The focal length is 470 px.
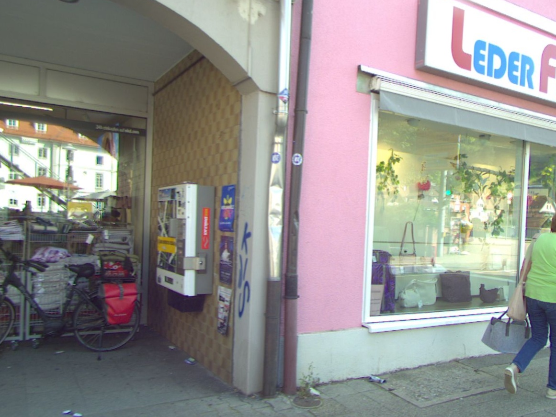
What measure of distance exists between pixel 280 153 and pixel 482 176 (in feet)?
12.1

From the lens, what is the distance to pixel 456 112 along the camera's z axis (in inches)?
200

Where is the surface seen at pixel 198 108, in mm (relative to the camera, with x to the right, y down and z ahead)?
(-815, -976, 4872)

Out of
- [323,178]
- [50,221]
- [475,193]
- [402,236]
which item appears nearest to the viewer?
[323,178]

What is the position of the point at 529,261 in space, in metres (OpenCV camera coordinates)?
(2.19, 0.44, 4.08)

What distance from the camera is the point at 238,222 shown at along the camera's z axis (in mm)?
4060

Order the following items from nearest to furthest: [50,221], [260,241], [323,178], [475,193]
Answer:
[260,241] < [323,178] < [50,221] < [475,193]

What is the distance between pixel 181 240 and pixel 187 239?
6cm

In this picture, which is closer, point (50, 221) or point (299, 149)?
point (299, 149)

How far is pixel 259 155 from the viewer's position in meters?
3.97

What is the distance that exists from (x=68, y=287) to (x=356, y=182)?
3.14 m

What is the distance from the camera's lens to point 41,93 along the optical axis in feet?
19.3

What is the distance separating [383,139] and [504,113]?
56.0 inches

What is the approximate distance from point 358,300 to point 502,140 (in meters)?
2.87

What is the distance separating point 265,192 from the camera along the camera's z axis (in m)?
3.88

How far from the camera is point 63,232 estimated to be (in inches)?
222

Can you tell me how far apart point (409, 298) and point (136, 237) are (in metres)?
3.89

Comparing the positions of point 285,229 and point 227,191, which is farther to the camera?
point 227,191

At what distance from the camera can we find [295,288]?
13.6 ft

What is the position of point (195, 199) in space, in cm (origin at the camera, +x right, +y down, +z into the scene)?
(-79, -8, 453)

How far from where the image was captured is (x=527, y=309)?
4134mm

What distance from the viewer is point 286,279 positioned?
157 inches

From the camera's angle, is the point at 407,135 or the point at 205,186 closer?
the point at 205,186
